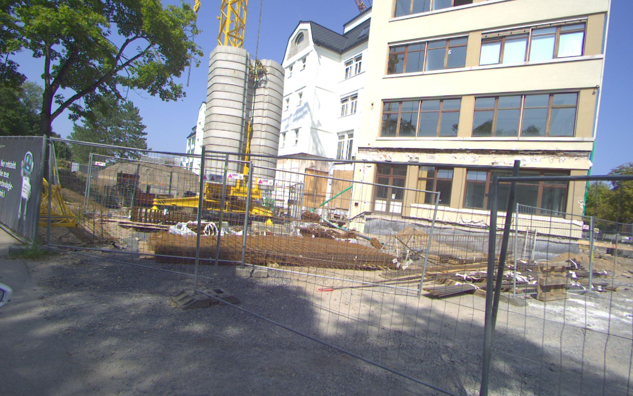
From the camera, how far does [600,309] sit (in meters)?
6.95

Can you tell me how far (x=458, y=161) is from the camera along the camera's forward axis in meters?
20.1

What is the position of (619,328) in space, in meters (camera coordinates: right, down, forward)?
(5.28, 2.04, 5.70)

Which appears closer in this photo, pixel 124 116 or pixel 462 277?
pixel 462 277

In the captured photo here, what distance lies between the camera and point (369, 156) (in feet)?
75.5

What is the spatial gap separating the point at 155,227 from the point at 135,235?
3.42ft

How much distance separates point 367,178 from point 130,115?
197 ft

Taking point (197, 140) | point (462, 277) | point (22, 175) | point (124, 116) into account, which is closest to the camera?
point (22, 175)

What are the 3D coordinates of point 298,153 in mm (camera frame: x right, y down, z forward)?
(-2049, -5480, 34747)

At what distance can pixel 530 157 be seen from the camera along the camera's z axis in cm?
1836

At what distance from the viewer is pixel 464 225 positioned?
19880 mm

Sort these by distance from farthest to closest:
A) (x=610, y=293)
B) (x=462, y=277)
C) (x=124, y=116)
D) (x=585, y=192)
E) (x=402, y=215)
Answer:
(x=124, y=116), (x=402, y=215), (x=585, y=192), (x=610, y=293), (x=462, y=277)

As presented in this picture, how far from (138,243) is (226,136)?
5426mm

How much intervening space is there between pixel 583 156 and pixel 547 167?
5.40 ft

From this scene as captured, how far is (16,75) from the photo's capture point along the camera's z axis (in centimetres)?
1339

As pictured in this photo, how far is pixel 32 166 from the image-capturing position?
5.87 metres

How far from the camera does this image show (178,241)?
24.4ft

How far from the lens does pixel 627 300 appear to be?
8.30 metres

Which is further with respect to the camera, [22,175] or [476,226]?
[476,226]

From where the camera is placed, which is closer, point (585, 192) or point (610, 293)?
point (610, 293)

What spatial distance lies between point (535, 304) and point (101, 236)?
389 inches

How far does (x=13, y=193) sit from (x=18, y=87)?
1099 centimetres

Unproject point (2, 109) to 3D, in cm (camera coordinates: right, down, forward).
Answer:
(-4437, -1315, 4574)
